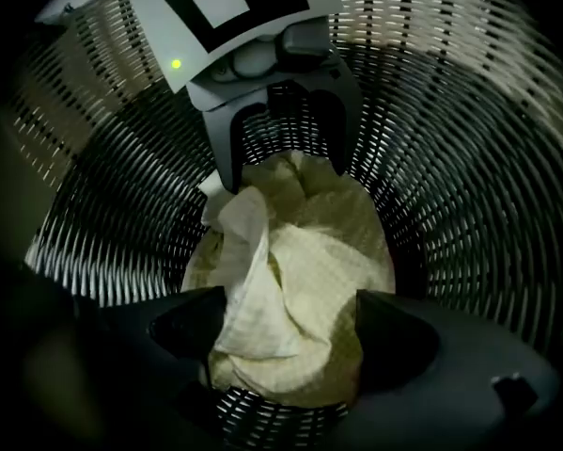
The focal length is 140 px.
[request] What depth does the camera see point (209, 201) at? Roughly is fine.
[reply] approx. 8 in
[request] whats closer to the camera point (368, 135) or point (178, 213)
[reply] point (368, 135)
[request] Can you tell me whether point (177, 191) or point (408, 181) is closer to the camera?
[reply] point (408, 181)
